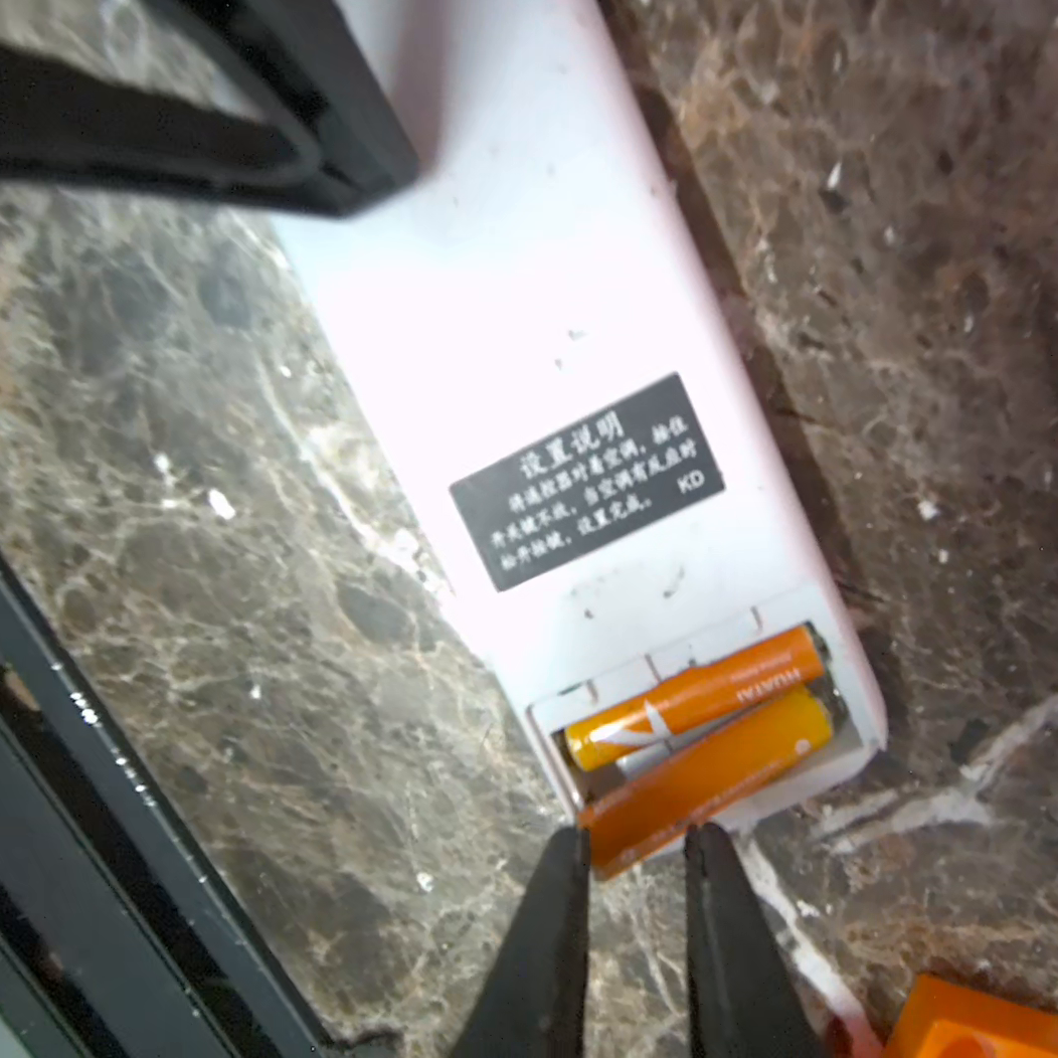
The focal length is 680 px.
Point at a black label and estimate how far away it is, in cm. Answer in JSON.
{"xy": [623, 469], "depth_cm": 9.6}
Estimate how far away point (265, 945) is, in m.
0.137
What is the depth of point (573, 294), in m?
0.092
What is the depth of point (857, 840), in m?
0.127
